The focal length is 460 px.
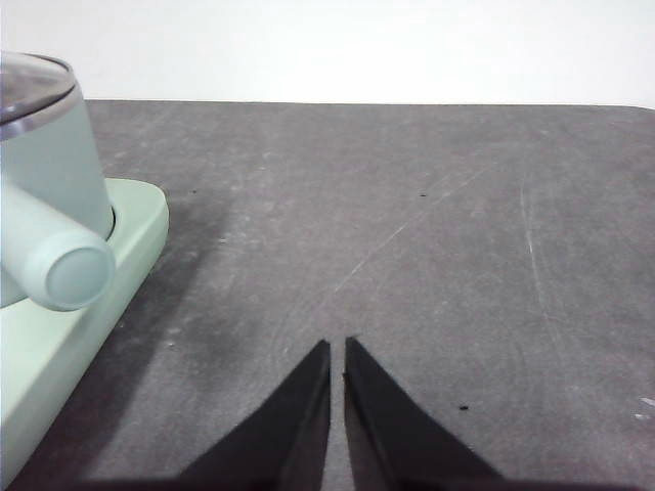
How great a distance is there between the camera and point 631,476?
0.715ft

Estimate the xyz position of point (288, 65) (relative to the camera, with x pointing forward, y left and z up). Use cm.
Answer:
(66.7, 6.9, 25.7)

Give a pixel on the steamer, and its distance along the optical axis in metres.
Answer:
(45, 153), 0.227 metres

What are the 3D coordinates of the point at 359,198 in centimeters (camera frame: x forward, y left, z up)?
(44.4, -2.3, 4.4)

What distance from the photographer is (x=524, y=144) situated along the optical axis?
1.840ft

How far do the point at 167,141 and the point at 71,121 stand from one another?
331 mm

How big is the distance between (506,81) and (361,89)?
8.07 inches

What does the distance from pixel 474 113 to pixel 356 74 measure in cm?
17.7

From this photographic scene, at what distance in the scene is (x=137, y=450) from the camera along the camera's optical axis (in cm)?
22.8

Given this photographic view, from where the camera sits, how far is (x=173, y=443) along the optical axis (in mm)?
231

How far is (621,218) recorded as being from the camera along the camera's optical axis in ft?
1.36

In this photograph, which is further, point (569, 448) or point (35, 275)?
point (569, 448)

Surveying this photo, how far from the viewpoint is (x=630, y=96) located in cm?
65.9

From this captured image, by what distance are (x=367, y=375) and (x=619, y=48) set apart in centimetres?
71.1

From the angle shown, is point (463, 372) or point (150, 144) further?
point (150, 144)

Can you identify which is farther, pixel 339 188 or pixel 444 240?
pixel 339 188

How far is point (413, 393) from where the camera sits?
0.845 ft

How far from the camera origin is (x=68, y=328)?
22.1 cm
